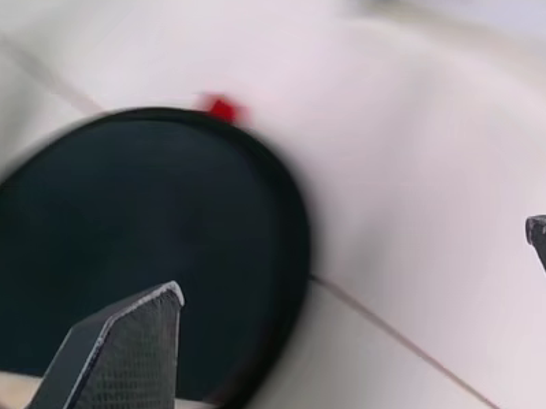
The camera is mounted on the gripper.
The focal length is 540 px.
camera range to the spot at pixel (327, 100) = 34.5 centimeters
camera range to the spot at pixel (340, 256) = 28.9 centimeters
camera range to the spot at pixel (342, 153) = 32.5 centimeters
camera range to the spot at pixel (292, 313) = 26.8 centimeters
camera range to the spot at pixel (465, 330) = 27.8 centimeters
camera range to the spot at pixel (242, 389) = 24.5 centimeters
